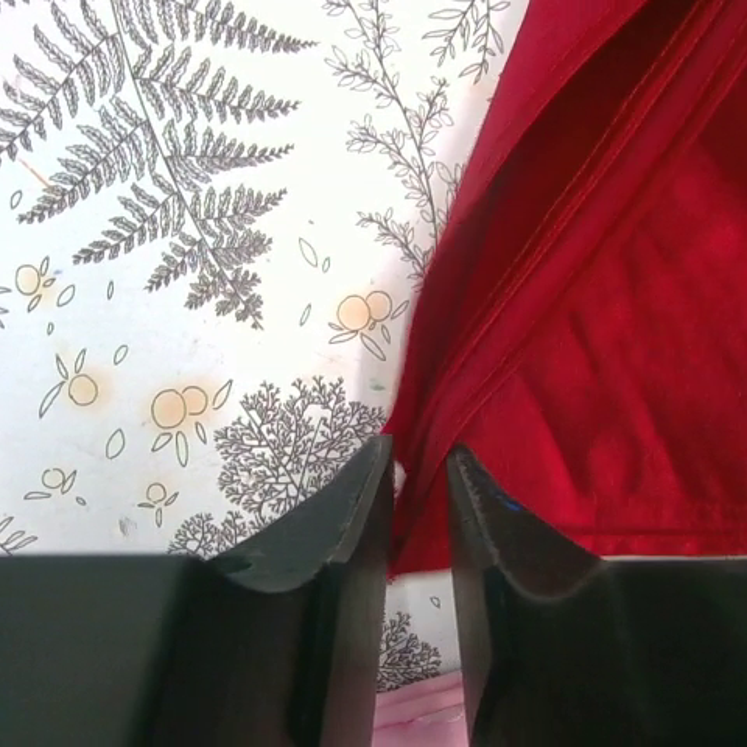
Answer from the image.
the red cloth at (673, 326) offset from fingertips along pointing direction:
5.2 centimeters.
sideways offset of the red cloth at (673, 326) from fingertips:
Right 7.9 centimeters.
